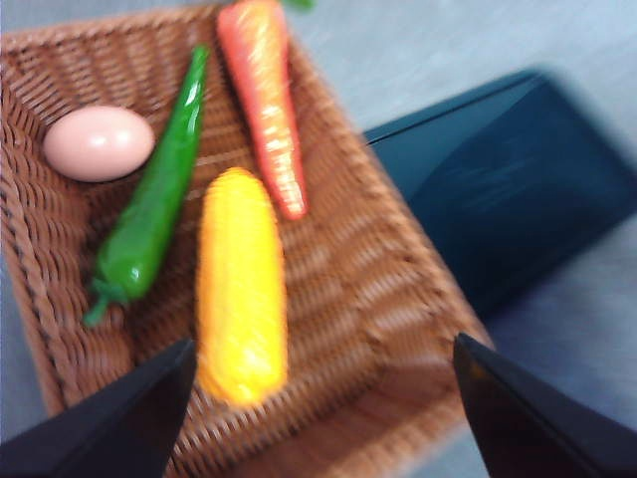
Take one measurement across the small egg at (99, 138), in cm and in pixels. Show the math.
Real size ≈ 4.4 cm
Opposite edges: (99, 106), (99, 181)
Apparent size = 181 - 106 = 75 px
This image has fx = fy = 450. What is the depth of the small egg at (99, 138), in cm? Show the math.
Distance from the camera = focal length · real size / apparent size = 450 · 4.4 / 75 = 26.4 cm
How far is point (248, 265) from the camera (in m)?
0.239
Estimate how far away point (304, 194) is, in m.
0.300
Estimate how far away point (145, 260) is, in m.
0.245
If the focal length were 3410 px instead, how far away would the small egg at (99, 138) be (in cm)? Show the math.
Distance from the camera = focal length · real size / apparent size = 3410 · 4.4 / 75 = 200.1 cm
